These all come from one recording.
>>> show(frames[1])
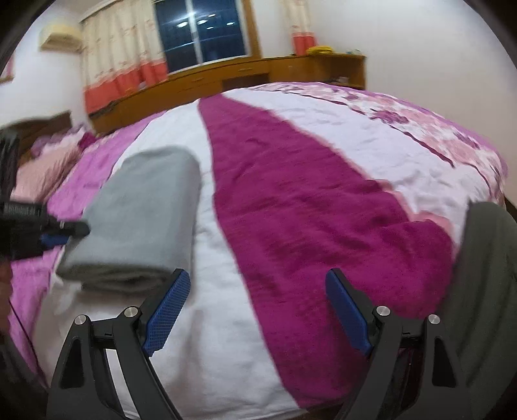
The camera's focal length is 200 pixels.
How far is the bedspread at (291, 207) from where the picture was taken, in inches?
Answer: 7.6 inches.
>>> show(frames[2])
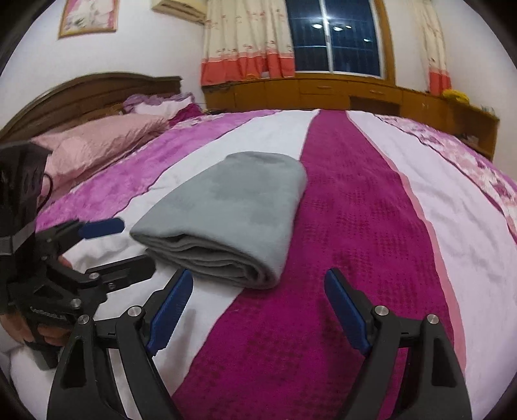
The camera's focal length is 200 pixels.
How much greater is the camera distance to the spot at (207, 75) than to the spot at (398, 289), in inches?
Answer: 70.5 inches.
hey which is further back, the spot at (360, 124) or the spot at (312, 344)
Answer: The spot at (360, 124).
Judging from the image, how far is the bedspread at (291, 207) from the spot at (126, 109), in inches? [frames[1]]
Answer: 98.7 inches.
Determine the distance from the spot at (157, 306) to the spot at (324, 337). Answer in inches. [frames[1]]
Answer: 3.8 inches.
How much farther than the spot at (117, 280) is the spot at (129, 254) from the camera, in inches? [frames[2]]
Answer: 3.8 inches.
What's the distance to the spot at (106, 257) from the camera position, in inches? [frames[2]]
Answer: 7.4 inches.
